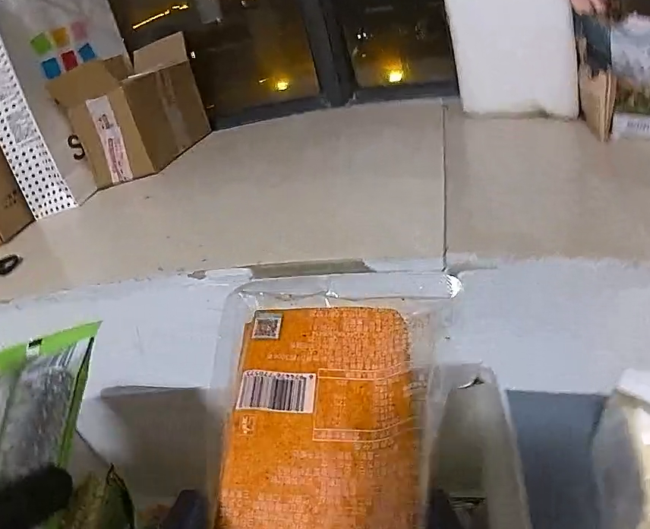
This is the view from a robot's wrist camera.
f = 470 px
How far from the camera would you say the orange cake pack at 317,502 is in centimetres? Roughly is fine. 10
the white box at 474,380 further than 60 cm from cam nope
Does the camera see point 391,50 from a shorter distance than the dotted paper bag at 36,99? nope
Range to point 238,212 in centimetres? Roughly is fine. 44
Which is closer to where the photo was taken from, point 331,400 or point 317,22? point 331,400
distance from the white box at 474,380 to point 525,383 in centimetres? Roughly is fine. 14
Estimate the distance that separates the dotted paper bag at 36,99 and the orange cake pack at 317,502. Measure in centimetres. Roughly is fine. 73
